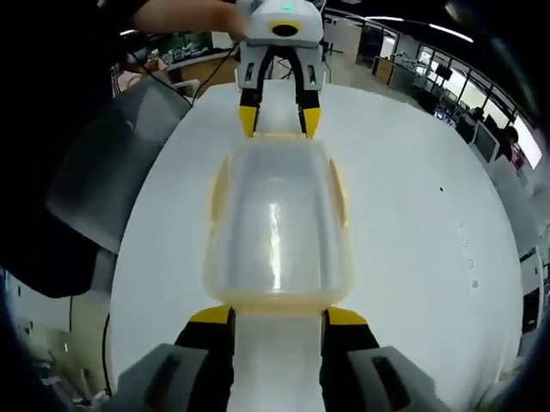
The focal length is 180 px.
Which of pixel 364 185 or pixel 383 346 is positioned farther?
pixel 364 185

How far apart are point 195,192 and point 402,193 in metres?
0.331

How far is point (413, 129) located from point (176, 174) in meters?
0.635

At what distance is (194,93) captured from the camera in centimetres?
94.7

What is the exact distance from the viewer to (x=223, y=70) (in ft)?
4.320

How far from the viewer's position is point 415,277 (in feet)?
0.596

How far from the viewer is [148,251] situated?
0.196 m

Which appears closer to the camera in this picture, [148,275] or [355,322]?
[355,322]

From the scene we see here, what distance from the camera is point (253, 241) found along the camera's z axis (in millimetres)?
191

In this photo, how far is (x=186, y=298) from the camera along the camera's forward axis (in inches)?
6.78

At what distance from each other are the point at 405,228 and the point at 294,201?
171 millimetres

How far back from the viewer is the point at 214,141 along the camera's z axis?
12.02 inches

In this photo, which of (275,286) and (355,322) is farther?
(275,286)

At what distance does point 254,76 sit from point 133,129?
312 millimetres

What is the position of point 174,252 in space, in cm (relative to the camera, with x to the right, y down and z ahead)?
(-12.6, 4.1, 19.8)

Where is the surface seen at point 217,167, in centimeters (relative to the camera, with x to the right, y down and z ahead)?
(-9.2, -8.2, 26.7)

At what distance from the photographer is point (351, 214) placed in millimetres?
227

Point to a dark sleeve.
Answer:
(61,103)
